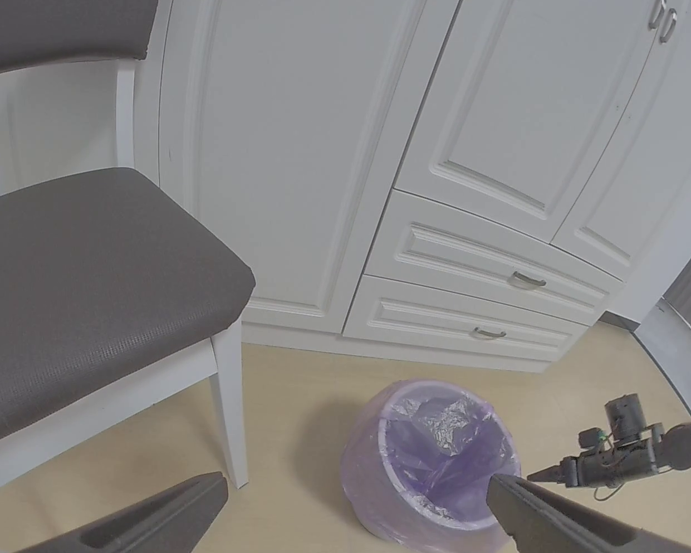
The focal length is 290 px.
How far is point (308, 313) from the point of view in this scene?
2.130 ft

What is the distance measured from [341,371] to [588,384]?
3.571ft

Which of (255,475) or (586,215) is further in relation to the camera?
(586,215)

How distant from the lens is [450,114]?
43.9cm

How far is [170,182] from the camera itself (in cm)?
46.1

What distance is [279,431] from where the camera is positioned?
0.523 m

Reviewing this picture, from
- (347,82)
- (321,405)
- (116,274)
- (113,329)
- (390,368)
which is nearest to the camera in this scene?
(113,329)

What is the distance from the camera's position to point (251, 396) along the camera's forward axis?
576 mm

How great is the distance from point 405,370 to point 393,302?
0.232 meters

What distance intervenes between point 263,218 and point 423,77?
1.161ft

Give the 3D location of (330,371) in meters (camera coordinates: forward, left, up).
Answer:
(0.691, 0.039, -0.234)

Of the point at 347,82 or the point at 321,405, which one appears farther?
the point at 321,405

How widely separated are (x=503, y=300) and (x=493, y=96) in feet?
1.522

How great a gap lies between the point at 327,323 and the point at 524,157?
0.543 meters

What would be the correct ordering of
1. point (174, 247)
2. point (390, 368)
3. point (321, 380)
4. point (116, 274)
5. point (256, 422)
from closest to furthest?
point (116, 274), point (174, 247), point (256, 422), point (321, 380), point (390, 368)

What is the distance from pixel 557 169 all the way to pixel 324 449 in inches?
29.07

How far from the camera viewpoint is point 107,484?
0.331m

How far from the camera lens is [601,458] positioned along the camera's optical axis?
266mm

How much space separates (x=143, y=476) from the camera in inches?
14.51

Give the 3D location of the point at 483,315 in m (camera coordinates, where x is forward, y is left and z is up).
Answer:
(0.691, -0.355, -0.091)

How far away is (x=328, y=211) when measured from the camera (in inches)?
20.63

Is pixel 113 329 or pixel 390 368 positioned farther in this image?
pixel 390 368

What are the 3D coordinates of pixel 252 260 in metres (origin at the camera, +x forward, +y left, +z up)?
(0.567, 0.184, 0.035)
